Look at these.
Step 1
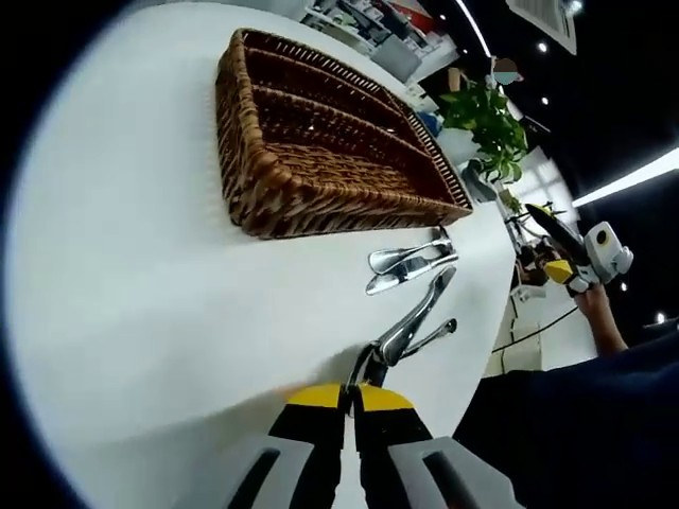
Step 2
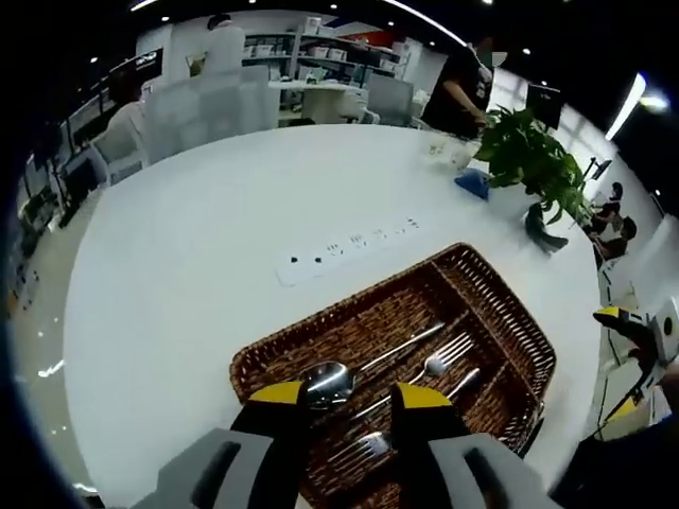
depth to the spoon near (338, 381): 7.2 inches
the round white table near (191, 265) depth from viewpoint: 10.0 inches
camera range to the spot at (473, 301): 11.9 inches
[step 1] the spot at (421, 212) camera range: 7.8 inches
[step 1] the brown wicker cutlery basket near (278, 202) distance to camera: 3.6 inches
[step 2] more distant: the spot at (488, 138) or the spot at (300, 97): the spot at (300, 97)
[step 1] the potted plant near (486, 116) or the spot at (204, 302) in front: the spot at (204, 302)
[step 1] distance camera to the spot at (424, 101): 24.6 inches
